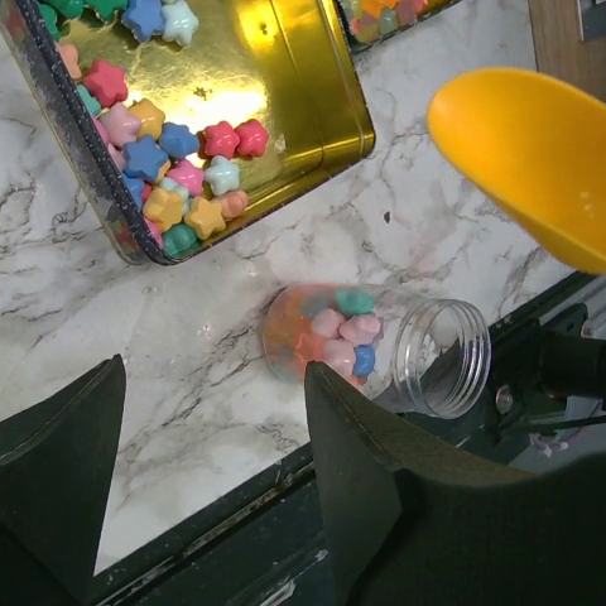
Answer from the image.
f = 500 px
Distance from the end of the fingers to the jar, please. About 0.129 m
Forward gap along the approach axis between gripper tips and the yellow scoop? About 0.105 m
Is the gripper to the left of the yellow scoop in the image? Write 1 for yes and 0 for no. 1
